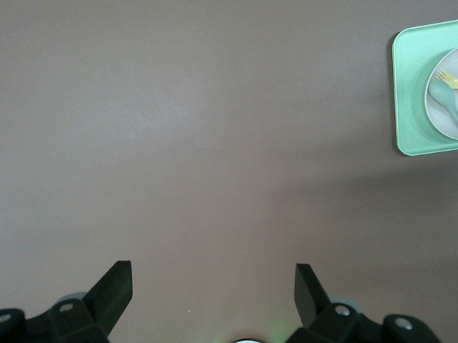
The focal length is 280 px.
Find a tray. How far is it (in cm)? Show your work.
Location: (420, 46)
Opposite edges: (425, 25), (425, 153)
Span in pixels = 153 - 25 = 128 px
True span: about 26.7 cm
Depth = focal length * true span / span in pixels = 280 * 26.7 / 128 = 58.4 cm
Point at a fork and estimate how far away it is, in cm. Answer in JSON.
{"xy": [442, 75], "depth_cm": 57.0}
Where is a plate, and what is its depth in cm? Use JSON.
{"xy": [442, 121], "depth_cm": 58.3}
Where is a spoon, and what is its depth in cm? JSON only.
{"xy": [439, 89], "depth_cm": 56.9}
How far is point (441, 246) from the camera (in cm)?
64.9
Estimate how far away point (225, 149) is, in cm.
63.1
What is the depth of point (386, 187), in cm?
63.1
